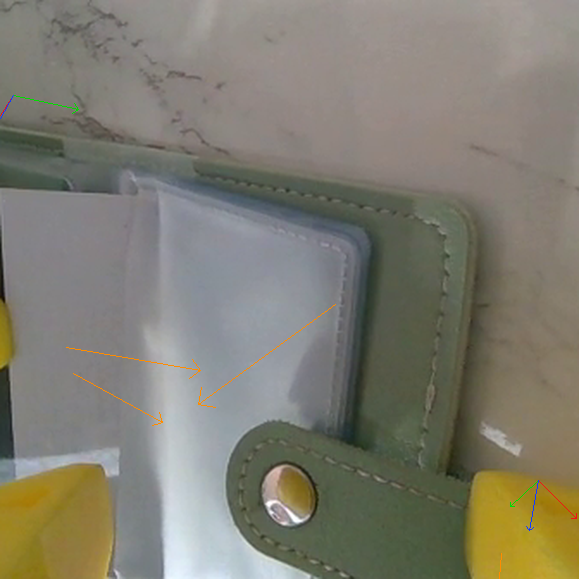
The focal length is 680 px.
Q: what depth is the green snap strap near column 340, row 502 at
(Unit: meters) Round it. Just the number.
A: 0.10
